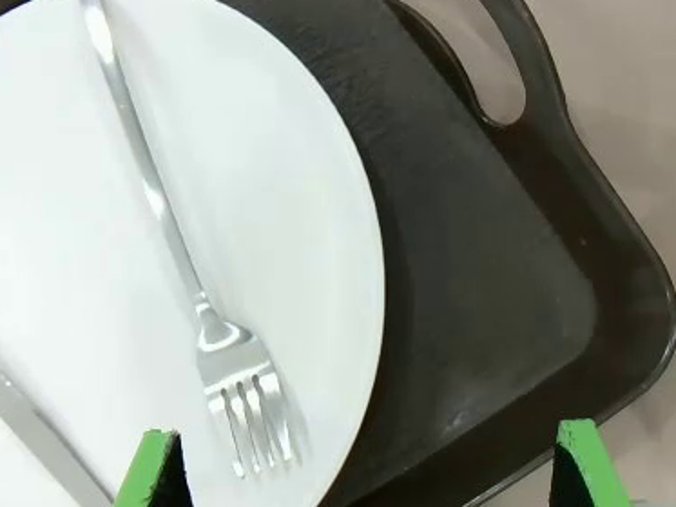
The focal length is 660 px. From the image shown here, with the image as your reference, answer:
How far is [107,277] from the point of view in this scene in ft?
0.820

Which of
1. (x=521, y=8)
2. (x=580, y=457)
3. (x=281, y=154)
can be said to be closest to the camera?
(x=580, y=457)

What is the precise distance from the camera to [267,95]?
233mm

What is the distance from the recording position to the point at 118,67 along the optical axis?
245 mm

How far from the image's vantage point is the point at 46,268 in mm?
254

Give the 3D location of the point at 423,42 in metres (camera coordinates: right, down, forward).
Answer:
(0.033, -0.083, 0.250)

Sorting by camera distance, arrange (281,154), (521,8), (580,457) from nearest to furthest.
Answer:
(580,457) → (521,8) → (281,154)

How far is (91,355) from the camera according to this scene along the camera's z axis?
248mm

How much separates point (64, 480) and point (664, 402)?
0.779ft

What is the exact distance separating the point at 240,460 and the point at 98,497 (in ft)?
0.215

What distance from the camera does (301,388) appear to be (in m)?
0.223

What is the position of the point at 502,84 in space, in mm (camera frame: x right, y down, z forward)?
(63, -66, 243)

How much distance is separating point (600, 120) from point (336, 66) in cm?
10.6

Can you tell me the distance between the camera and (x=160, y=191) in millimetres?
241

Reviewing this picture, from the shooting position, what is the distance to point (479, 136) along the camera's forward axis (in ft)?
0.795

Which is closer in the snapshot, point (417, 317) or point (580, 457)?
point (580, 457)

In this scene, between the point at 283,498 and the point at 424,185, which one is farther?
the point at 424,185

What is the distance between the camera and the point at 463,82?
0.799 ft

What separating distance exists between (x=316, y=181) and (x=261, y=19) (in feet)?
0.274

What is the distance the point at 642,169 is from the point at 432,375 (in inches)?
4.42

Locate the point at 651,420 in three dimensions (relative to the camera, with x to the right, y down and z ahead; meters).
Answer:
(0.116, 0.062, 0.221)

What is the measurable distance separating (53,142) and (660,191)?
0.802ft

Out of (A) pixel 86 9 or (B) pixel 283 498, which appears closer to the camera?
(B) pixel 283 498
